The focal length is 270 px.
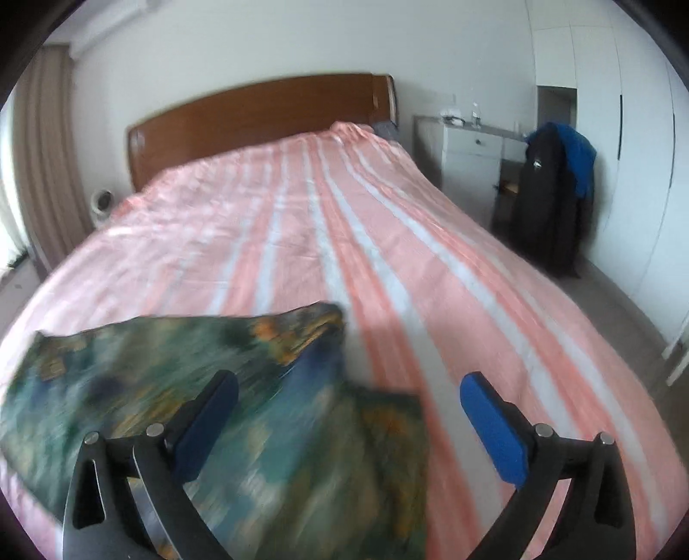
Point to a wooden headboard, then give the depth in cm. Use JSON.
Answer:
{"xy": [258, 116], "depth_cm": 129.1}

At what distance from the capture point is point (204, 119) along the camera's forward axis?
1.228 meters

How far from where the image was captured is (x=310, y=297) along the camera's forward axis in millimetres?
382

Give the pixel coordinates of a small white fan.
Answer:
[100,205]

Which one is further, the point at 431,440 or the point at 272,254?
the point at 272,254

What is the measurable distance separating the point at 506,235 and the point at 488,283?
139.8 centimetres

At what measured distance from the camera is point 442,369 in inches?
10.12

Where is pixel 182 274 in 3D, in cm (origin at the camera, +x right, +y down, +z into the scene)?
(-33.4, -4.3, 46.4)

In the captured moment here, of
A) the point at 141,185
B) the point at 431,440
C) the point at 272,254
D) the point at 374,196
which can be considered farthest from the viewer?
the point at 141,185

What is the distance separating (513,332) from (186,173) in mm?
1583

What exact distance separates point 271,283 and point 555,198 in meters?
1.523

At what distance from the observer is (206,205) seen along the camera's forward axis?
869 mm

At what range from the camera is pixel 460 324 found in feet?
0.982

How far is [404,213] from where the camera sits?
0.605m

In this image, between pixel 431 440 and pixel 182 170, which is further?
pixel 182 170

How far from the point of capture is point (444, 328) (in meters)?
0.299

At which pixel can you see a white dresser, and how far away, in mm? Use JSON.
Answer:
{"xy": [469, 160], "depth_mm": 1300}

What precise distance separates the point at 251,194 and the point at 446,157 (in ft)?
3.542

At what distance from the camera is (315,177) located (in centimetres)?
102.5

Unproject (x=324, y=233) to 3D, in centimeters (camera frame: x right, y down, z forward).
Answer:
(-4.9, -13.3, 56.2)
